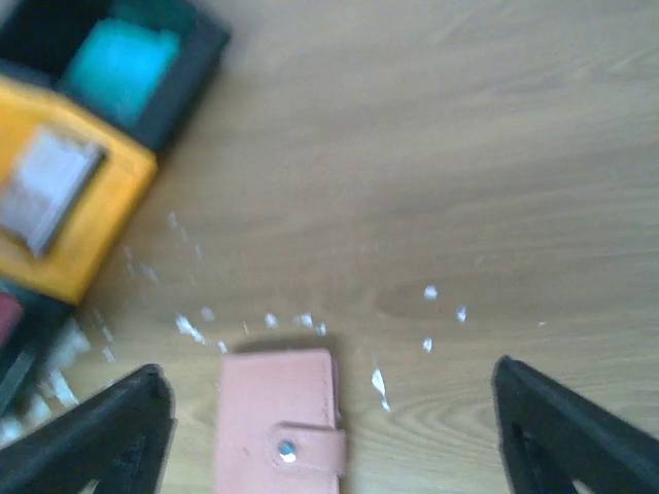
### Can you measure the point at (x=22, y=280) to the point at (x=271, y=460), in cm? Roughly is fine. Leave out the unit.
20

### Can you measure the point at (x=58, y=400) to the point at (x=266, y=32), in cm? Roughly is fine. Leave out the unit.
34

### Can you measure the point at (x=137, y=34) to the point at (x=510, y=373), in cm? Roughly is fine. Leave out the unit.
42

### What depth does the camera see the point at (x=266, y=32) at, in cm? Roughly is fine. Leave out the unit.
35

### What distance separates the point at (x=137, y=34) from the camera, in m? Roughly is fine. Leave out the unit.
0.37

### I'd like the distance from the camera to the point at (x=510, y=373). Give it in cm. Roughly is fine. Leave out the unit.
9

